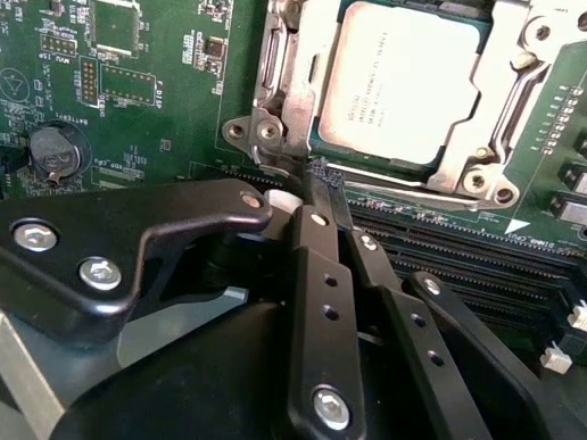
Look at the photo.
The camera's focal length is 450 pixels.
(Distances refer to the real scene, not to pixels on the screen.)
distance from the spot at pixel (278, 155) to the spot at pixel (16, 17):
101 millimetres
measured distance the spot at pixel (6, 67) to the spot at pixel (463, 129):
160 millimetres
Distance (the spot at pixel (460, 426), the spot at pixel (324, 47)):
105 millimetres
range to the spot at pixel (324, 47):
133 millimetres
